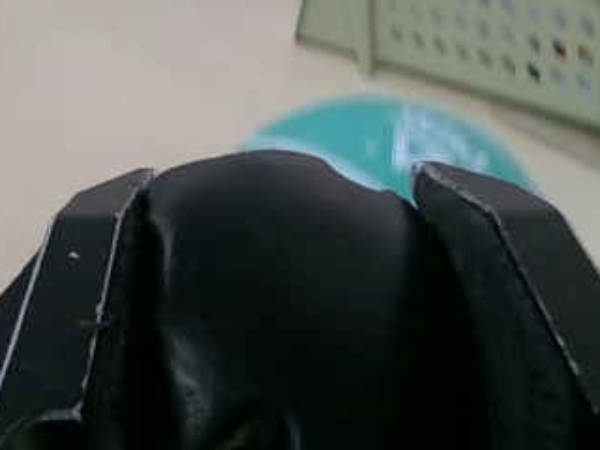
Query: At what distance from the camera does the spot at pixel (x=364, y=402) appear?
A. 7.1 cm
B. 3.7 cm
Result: A.
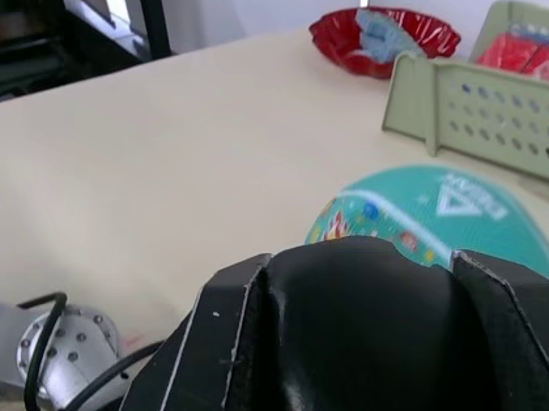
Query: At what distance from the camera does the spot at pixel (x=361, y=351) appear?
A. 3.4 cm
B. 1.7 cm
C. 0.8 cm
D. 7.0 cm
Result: D.
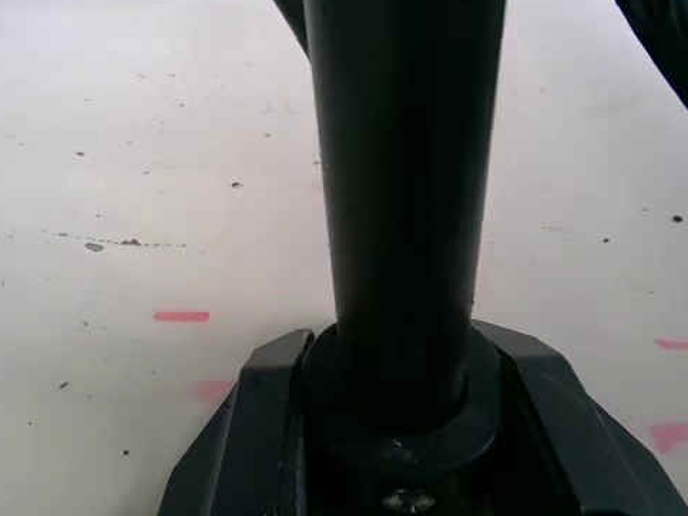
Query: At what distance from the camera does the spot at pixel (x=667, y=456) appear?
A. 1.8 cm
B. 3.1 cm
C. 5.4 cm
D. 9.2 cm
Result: D.
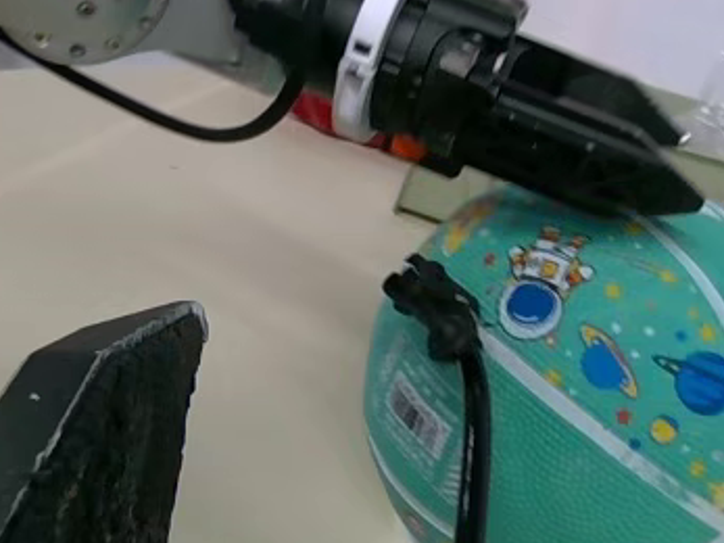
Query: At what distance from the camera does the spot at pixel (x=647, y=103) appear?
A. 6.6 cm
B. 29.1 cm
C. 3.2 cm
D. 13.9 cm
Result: B.
